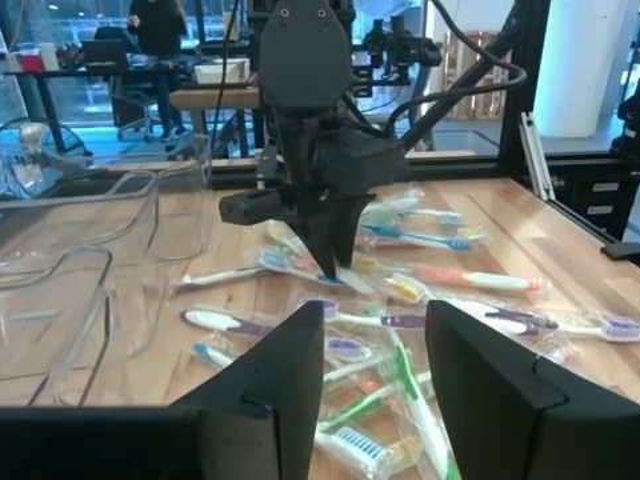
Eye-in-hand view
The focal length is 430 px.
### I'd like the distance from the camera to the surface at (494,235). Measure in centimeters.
~51.5 centimeters.

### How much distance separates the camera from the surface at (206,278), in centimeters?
~44.3 centimeters.

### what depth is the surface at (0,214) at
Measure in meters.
~0.524 meters.

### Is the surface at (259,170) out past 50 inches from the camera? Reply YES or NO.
NO.

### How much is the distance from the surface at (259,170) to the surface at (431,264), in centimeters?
~36.1 centimeters.

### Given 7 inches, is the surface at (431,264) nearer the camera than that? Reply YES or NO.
NO.

